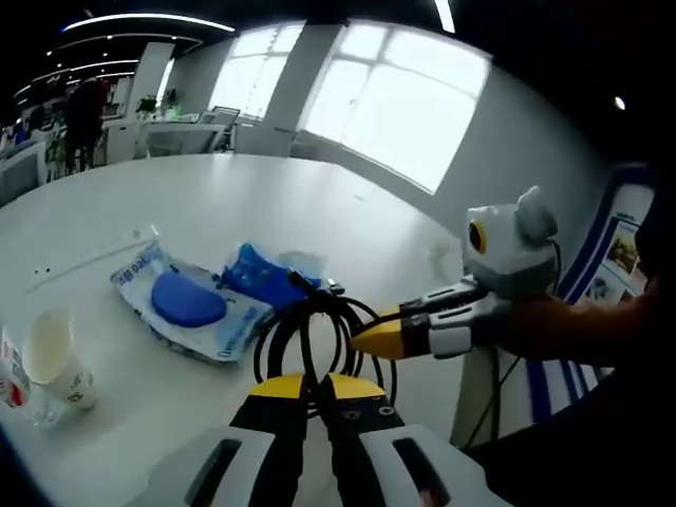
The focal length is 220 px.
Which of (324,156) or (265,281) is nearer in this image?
(265,281)

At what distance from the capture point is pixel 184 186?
496mm

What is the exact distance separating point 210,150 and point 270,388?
3.840 ft

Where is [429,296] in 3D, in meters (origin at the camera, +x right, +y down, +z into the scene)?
(0.095, 0.026, 0.194)

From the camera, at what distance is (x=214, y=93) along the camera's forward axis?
3074 mm

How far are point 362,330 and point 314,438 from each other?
134 millimetres

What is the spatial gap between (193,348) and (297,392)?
0.169 metres

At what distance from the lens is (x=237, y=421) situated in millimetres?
59

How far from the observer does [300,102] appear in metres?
2.423

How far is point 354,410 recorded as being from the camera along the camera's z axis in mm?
72

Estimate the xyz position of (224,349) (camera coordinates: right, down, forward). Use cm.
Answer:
(-10.9, 8.5, 20.8)

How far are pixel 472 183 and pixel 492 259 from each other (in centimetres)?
210.4

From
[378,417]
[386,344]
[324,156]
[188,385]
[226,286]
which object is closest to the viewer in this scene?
[378,417]

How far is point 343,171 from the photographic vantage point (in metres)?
1.305

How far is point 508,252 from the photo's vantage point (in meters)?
0.106

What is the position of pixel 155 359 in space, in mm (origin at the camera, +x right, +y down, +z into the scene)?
(-190, 100, 178)

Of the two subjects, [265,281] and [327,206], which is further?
[327,206]

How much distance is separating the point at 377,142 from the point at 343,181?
1541 millimetres

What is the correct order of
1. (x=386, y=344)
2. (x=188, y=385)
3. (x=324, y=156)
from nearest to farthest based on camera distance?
1. (x=386, y=344)
2. (x=188, y=385)
3. (x=324, y=156)

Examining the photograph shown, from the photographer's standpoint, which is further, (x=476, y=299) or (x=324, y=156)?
(x=324, y=156)

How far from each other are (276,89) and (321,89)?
0.783 meters

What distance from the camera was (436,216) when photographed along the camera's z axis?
6.481 ft

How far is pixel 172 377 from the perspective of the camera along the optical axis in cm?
17.4
